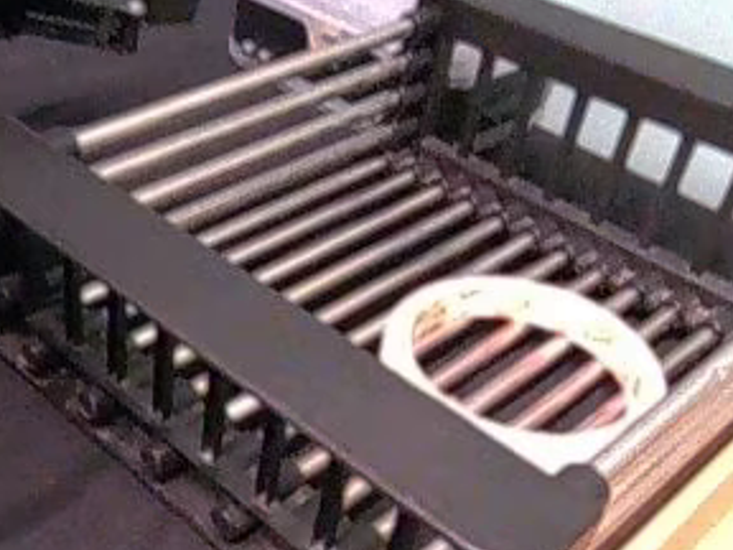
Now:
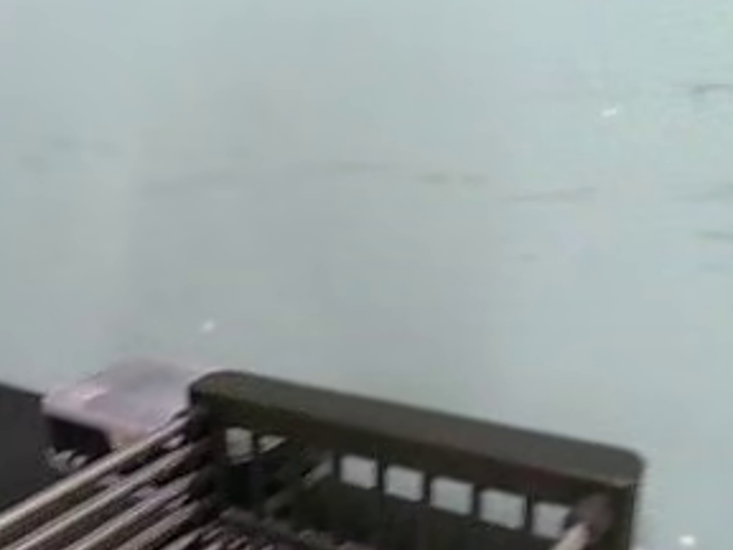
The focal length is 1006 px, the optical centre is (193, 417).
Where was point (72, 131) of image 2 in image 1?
out of view
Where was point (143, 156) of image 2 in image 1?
out of view
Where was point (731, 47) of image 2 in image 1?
out of view
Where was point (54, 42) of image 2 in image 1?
out of view
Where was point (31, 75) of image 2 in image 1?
out of view
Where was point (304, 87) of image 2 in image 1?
out of view
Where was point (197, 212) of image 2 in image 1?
out of view
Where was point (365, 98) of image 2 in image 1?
out of view
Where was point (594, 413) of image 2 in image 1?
out of view
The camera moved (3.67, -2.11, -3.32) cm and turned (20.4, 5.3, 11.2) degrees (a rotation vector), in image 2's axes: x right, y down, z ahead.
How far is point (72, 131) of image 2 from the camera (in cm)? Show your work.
Match in image 1: out of view, so can't triangulate
Depth by eye ≈ 67.1 cm
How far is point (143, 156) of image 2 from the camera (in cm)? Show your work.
Match in image 1: out of view, so can't triangulate
Depth by eye ≈ 63.3 cm
